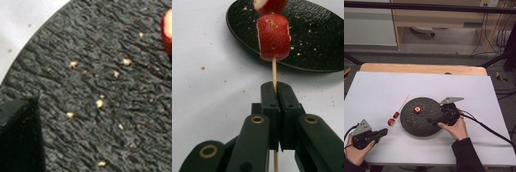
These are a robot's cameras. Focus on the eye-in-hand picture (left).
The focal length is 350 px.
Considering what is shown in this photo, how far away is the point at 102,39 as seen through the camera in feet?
0.708

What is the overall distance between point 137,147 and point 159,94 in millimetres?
31

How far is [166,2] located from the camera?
0.691ft

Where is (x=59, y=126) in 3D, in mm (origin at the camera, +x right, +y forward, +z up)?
(-13, 195, -22)

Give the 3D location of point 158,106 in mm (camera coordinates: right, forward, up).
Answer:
(38, 180, -11)

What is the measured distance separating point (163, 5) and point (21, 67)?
9.2cm

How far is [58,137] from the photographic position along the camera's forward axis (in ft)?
0.627

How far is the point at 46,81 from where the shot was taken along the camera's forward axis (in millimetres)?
211

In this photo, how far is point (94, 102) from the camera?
19.6 centimetres

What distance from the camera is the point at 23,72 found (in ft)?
0.710

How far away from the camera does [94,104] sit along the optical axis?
0.642 ft

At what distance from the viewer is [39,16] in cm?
27.6

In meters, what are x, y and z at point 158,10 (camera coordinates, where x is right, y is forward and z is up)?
(0.045, 0.211, 0.047)

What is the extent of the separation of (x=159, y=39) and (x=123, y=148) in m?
0.070

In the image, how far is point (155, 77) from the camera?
19.0cm

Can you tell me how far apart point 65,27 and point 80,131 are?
71 millimetres
